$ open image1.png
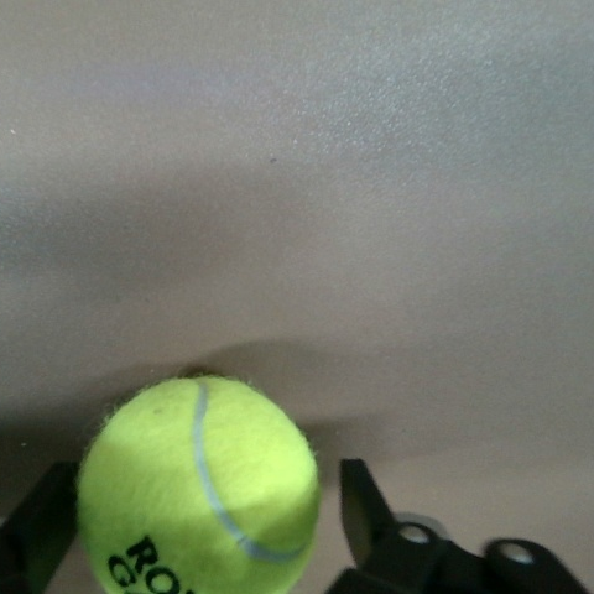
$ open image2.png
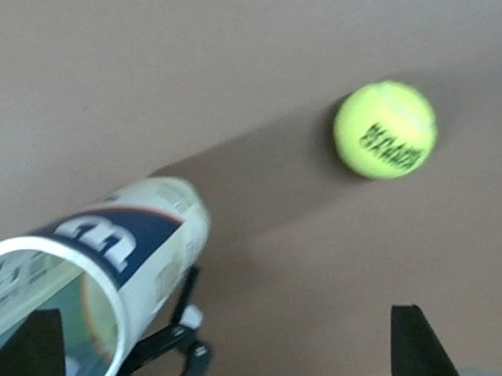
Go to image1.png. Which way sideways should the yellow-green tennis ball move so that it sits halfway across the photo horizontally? right
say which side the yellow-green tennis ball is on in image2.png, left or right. right
